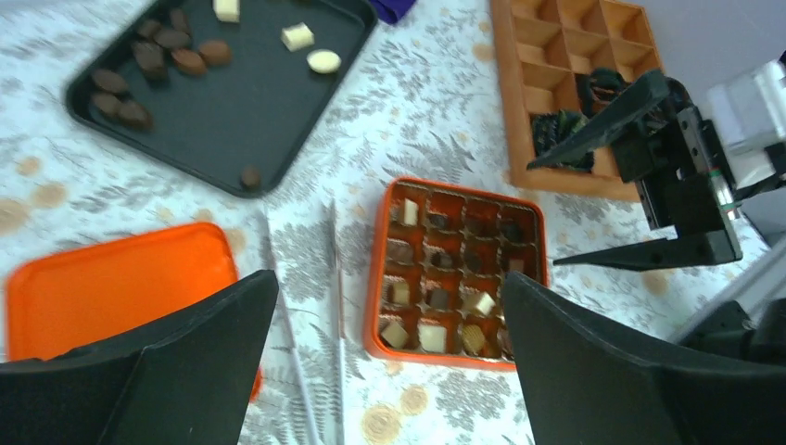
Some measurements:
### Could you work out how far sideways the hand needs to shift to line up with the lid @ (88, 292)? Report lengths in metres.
Left 0.283 m.

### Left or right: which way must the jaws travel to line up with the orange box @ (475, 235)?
Right.

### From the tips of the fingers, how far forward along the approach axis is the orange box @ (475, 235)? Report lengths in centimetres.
19.9 cm.

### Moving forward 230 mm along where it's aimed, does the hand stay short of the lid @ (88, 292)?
No.

